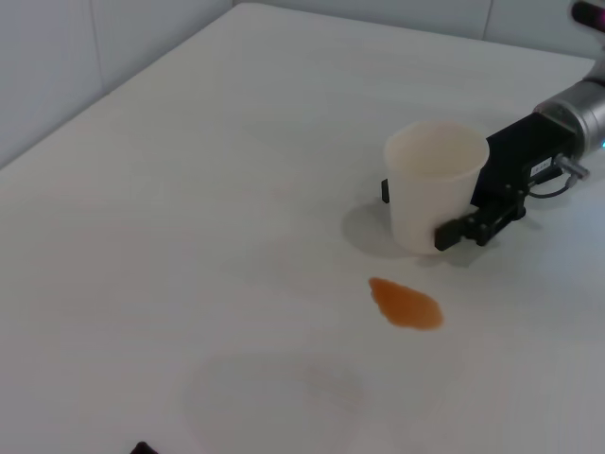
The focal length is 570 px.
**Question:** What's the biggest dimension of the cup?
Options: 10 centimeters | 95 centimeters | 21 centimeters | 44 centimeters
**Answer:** 10 centimeters

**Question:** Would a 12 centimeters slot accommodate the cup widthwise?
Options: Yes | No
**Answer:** Yes

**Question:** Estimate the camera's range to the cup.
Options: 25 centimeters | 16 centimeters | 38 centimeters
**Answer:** 38 centimeters

